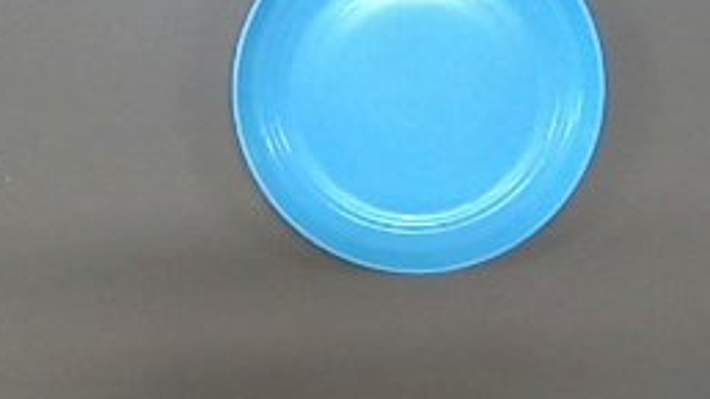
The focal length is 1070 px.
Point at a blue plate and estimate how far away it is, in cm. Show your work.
Position in the image: (419, 72)
Edge pixels: (235, 88), (604, 88)
Apparent size = 604 − 235 = 369 px
True size ≈ 19.6 cm
Distance from the camera = focal length × true size ÷ apparent size = 1070 × 19.6 ÷ 369 = 56.8 cm
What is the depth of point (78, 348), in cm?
61.6
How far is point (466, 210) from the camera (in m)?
0.592
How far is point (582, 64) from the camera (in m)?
0.569
